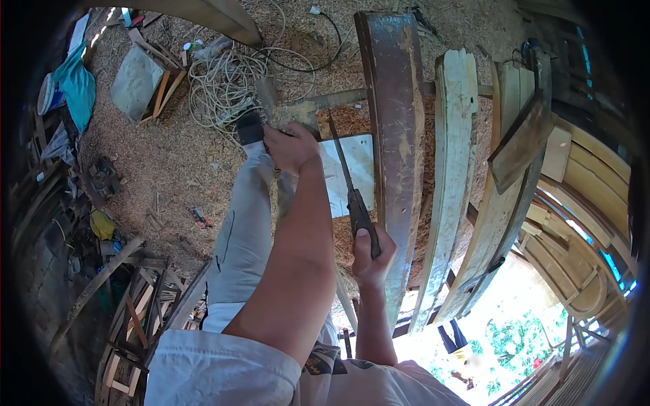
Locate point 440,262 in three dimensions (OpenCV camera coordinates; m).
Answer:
(0.483, 0.230, 0.782)

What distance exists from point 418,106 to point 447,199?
327mm

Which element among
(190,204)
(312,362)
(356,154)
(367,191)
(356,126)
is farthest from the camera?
(190,204)

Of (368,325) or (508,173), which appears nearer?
(368,325)

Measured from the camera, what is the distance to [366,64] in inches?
13.55

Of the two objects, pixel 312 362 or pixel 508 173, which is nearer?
pixel 312 362

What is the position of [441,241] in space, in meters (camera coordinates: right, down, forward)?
(0.432, 0.123, 0.699)

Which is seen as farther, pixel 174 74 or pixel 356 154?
pixel 174 74

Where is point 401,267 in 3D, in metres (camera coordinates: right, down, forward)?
(0.274, 0.217, 0.724)

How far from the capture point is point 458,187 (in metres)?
0.554

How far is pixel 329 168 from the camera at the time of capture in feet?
1.614

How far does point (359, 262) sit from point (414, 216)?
35.0 centimetres

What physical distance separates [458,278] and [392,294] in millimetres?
447

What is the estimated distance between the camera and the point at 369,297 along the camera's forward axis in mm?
333

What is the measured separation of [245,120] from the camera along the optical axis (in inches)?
33.26

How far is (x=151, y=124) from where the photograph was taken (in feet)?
2.514

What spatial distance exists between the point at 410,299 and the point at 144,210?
2.769 metres

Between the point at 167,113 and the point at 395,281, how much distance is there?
1.377 m

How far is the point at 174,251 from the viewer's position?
4.434ft

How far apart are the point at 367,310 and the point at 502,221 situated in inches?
32.72

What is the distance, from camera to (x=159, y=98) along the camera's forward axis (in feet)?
2.050

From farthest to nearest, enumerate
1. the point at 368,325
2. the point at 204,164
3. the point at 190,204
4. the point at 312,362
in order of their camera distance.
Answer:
the point at 190,204 → the point at 204,164 → the point at 368,325 → the point at 312,362

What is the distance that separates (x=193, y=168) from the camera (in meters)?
0.994
